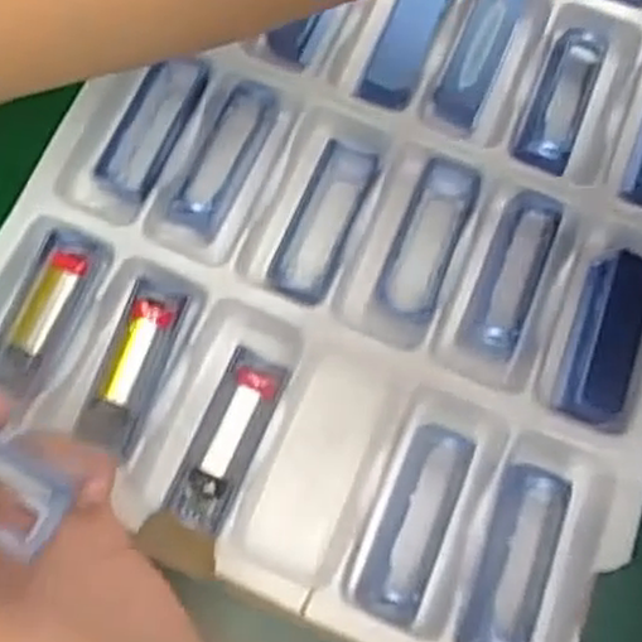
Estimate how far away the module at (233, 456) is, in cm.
40.3
